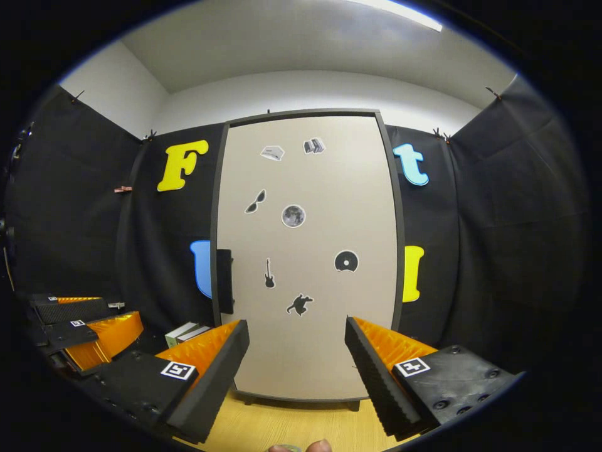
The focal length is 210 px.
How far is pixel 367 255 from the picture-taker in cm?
36.9

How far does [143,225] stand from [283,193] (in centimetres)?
104.8

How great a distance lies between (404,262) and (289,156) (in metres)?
0.356

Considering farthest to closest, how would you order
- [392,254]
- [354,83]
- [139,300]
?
[354,83] > [139,300] > [392,254]

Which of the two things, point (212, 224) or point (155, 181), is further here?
point (155, 181)

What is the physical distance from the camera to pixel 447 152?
1062mm

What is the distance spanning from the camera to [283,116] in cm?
44.9

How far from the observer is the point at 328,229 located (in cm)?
39.3

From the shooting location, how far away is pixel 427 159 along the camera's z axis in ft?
3.568

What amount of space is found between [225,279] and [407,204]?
1084mm

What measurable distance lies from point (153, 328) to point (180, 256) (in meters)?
0.539

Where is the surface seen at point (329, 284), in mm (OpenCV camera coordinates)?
(57, 131, 378)

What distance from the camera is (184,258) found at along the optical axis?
3.018 feet

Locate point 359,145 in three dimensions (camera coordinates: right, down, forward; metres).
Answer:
(0.130, -0.203, 0.402)

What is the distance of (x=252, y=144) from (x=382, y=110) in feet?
4.374

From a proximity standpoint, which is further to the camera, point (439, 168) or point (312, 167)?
point (439, 168)

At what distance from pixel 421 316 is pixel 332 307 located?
939mm

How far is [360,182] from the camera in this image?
391 mm

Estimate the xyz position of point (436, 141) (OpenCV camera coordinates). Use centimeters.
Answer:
(99.7, -70.2, 109.2)

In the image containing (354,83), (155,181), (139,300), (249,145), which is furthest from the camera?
(354,83)

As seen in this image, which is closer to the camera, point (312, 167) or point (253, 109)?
point (312, 167)

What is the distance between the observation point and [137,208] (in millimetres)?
953

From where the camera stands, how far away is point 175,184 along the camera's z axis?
1014 mm
